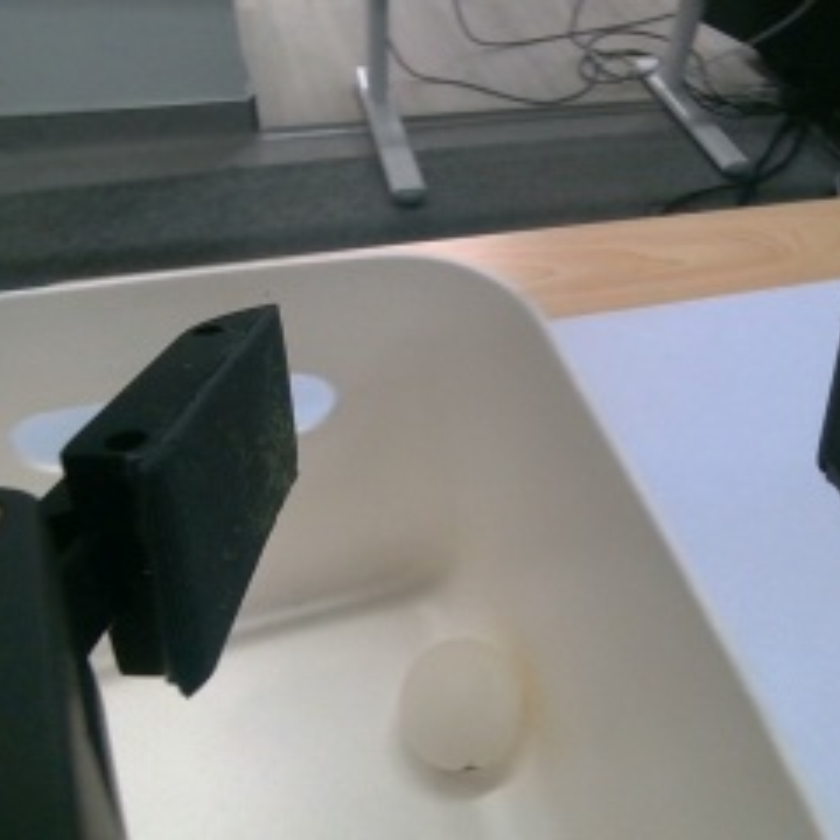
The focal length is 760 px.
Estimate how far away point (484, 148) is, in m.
1.808
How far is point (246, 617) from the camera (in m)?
0.271
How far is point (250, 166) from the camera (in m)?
1.633
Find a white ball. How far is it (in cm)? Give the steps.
Location: (463, 708)
Edges: (462, 642), (462, 771)
Apparent span = 771 − 642 = 129 px
Actual span ≈ 4.1 cm
Distance from the camera = focal length × actual span ÷ apparent span = 760 × 4.1 ÷ 129 = 24.2 cm
